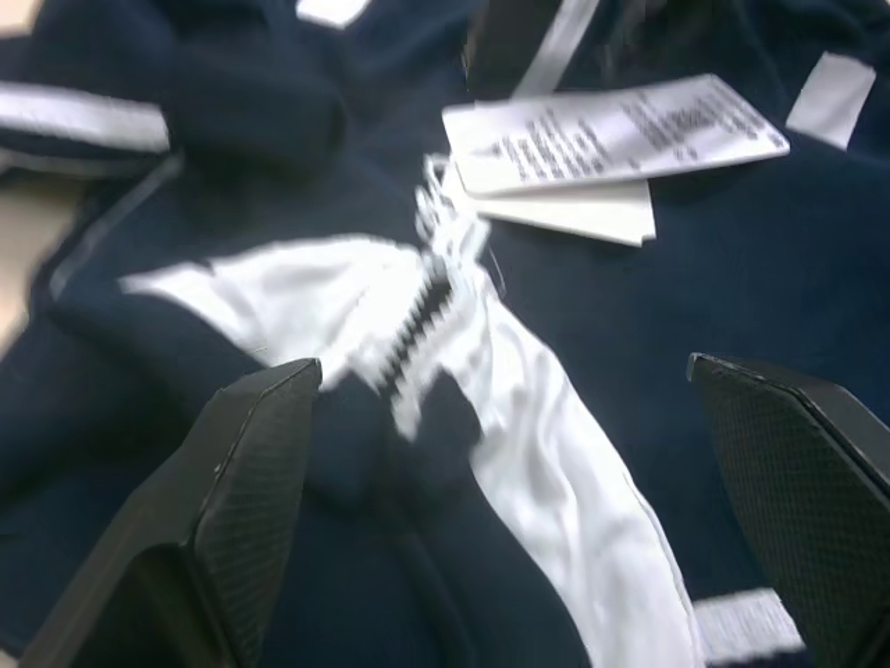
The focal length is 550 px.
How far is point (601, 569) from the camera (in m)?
0.117
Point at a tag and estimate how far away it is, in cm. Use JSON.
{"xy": [693, 124], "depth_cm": 20.5}
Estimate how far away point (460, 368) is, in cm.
13.3
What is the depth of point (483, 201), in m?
0.184
